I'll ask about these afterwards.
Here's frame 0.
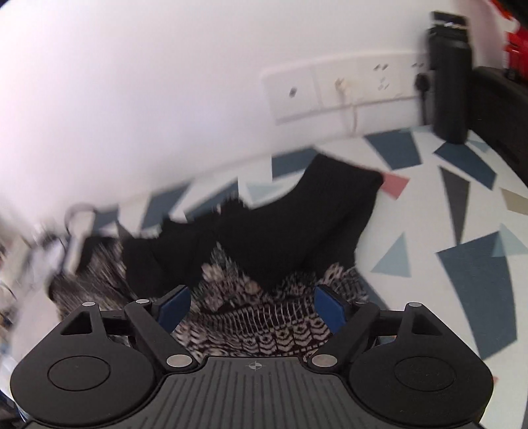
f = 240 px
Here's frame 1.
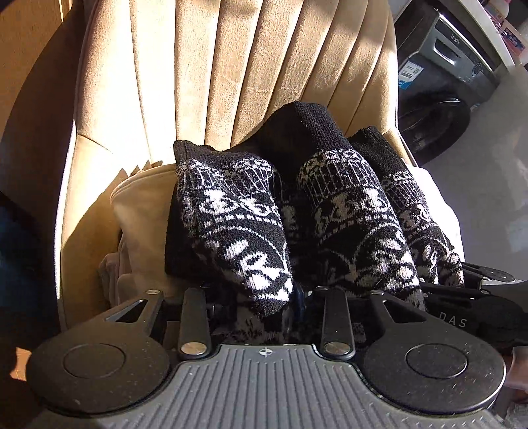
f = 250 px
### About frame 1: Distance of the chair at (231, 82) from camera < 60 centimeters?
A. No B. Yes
B.

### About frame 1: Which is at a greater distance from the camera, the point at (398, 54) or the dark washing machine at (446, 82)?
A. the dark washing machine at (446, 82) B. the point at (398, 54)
A.

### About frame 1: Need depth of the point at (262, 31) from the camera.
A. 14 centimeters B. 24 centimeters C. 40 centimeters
B.

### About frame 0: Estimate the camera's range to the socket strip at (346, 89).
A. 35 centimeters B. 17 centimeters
A.

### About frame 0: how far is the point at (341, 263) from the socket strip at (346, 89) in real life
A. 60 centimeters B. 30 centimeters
B.

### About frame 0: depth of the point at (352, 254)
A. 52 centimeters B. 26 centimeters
B.

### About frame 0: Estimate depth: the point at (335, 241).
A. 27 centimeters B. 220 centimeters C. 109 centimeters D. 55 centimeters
A.

